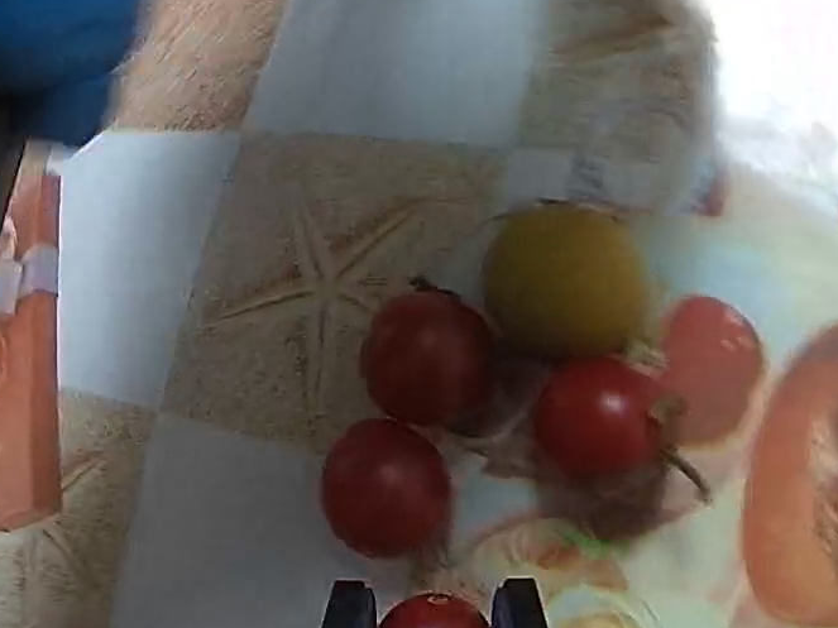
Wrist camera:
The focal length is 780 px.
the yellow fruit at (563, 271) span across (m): 0.03
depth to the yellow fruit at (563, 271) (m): 0.12
